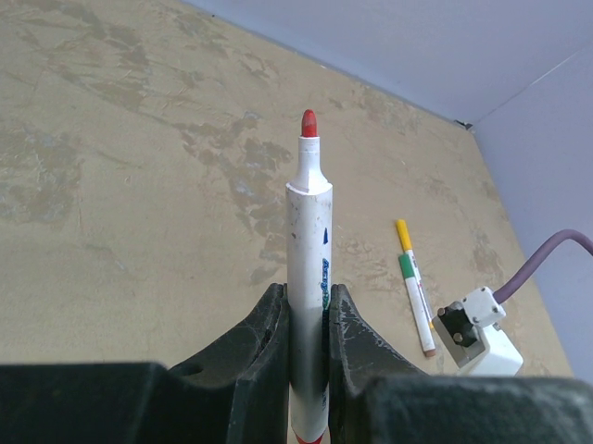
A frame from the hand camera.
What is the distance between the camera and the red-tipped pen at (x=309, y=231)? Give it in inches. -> about 4.2 in
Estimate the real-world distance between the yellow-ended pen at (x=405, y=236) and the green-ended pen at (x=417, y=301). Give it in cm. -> about 8.6 cm
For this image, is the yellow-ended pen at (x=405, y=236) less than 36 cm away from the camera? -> no
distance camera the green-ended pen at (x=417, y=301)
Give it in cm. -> about 45.9 cm
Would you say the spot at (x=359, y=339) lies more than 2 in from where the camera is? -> yes
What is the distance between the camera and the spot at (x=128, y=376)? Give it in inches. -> about 1.4 in
